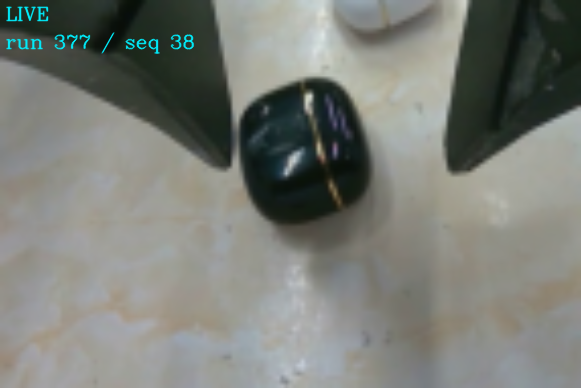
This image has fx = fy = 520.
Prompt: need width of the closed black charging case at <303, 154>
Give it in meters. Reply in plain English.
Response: The width of the closed black charging case at <303, 154> is 0.042 m.

